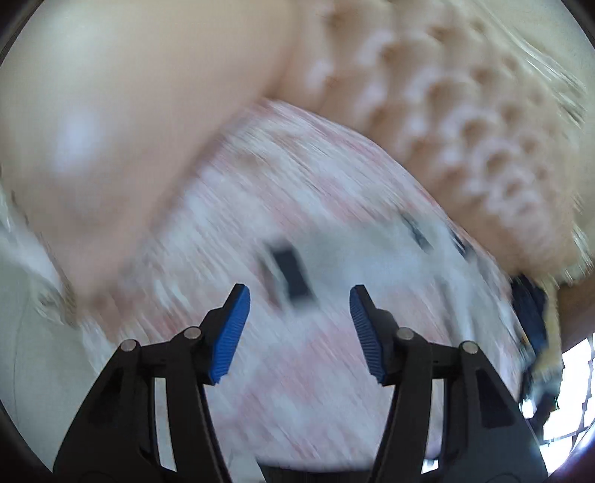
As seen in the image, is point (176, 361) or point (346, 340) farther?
point (346, 340)

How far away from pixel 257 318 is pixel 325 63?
0.470 metres

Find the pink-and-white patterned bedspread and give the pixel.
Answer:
(260, 193)

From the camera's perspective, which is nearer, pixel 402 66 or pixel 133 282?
pixel 133 282

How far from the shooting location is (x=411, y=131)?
430 millimetres

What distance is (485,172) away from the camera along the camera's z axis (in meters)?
0.421

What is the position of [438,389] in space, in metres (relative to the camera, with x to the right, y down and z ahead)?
(0.202, 0.214, 0.237)

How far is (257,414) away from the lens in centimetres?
15.0

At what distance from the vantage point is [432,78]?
0.326 metres

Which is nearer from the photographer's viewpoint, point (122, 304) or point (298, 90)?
point (122, 304)

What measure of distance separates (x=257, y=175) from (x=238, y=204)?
49 mm

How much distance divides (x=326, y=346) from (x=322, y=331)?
1.6cm

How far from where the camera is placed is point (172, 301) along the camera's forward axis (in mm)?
159

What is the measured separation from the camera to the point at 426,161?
46.8cm

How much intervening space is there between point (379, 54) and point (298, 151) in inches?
11.48

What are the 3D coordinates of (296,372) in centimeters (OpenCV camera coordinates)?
(-0.1, 11.1, 17.5)

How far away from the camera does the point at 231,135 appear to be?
0.897 feet

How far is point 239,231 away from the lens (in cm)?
20.9
